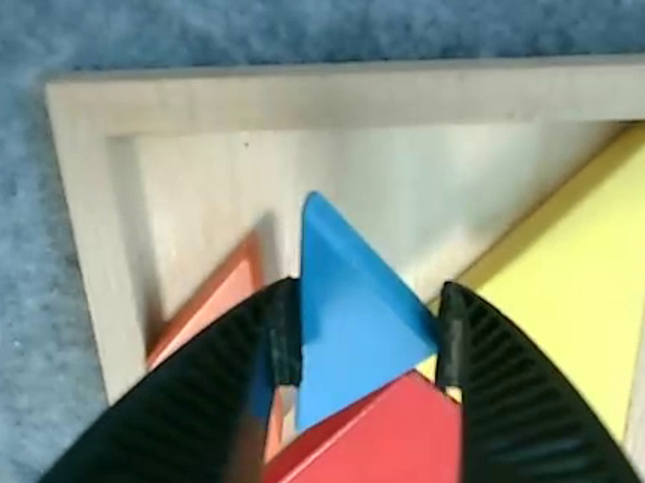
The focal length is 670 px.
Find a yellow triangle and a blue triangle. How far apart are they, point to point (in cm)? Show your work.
Yellow triangle: at (586, 269), depth ~ 13.1 cm
Blue triangle: at (349, 282), depth ~ 11.3 cm
Offset across the image ~ 4.6 cm
Depth offset = 13.1 - 11.3 = 1.8 cm
Total distance = sqrt(offset across the image**2 + depth offset**2) = sqrt(4.6**2 + 1.8**2) = 4.9 cm
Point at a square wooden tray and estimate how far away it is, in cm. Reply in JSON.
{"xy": [379, 87], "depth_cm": 11.7}
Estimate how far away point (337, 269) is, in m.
0.113
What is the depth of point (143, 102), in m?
0.116
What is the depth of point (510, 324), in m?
0.108
